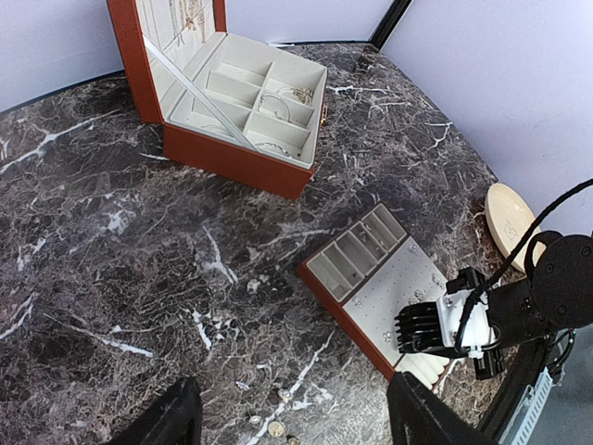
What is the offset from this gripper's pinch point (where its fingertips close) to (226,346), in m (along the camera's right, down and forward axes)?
(-0.061, 0.062, 0.191)

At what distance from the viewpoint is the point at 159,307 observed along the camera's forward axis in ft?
0.92

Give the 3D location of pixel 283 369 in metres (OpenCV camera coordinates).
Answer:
(-0.005, 0.142, 0.289)

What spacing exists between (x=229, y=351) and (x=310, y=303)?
0.10 metres

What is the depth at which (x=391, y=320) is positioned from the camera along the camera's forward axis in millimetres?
328

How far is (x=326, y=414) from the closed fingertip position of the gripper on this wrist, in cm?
23.4

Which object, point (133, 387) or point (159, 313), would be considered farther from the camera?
point (159, 313)

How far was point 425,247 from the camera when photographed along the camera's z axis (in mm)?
429

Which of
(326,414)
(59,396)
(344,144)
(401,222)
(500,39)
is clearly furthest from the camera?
(500,39)

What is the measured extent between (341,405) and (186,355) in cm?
16.3

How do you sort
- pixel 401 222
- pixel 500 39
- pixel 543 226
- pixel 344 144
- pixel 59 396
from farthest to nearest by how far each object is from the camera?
1. pixel 543 226
2. pixel 500 39
3. pixel 344 144
4. pixel 401 222
5. pixel 59 396

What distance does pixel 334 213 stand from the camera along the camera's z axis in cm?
40.2

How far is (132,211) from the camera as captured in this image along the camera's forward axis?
0.31 m

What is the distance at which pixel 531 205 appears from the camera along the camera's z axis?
24.37 inches

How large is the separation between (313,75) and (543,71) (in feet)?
1.71

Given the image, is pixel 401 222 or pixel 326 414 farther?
pixel 401 222

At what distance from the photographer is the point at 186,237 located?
0.32 meters

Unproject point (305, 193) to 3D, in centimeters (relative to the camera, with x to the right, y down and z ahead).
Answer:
(2.1, -3.9, 40.2)

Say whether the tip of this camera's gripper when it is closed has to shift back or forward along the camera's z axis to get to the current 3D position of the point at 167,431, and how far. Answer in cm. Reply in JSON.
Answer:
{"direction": "back", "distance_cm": 3.0}

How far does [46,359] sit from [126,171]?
0.22m

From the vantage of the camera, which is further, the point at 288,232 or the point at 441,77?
the point at 441,77

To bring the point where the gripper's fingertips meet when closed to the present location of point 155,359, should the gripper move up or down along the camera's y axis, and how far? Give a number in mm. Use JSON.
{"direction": "down", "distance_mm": 69}

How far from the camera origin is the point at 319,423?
272 mm

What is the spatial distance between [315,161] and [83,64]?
15.00 inches

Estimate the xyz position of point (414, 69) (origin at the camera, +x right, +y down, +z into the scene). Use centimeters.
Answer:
(33.8, -41.5, 74.1)

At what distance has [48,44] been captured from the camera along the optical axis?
298 mm

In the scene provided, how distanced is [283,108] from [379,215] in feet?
0.64
